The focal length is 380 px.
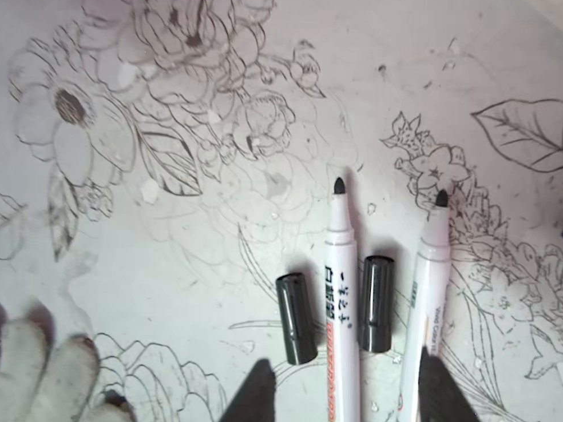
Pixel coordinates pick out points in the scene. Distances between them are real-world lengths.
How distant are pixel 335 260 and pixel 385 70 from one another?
0.076m

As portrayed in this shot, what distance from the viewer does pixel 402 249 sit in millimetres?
159

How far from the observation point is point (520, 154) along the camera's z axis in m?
0.132

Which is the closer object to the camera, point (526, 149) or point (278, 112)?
point (526, 149)

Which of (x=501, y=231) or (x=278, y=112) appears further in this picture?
(x=278, y=112)

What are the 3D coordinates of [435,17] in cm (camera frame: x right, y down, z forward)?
(6.1, -7.2, 13.8)

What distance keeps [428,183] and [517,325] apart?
0.202 feet

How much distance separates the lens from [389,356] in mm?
169

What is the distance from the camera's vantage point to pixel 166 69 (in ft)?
0.647

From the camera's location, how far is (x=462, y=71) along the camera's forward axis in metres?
0.137

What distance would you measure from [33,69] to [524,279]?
0.886 ft

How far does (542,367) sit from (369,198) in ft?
0.297

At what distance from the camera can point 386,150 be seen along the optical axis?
0.155 meters

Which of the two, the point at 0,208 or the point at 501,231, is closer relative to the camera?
the point at 501,231

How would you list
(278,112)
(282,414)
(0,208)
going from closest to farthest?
(278,112) → (282,414) → (0,208)

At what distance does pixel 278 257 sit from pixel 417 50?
0.345 ft

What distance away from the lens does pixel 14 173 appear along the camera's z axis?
255mm

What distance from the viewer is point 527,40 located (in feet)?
0.410

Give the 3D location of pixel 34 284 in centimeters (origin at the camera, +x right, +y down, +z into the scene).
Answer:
(-14.1, 3.8, 26.0)

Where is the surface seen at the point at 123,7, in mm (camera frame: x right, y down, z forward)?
(-79, -98, 203)

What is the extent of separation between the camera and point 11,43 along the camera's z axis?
24.1cm

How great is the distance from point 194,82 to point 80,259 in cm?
11.7

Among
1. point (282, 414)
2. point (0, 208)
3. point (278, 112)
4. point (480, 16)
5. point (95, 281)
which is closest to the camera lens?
point (480, 16)
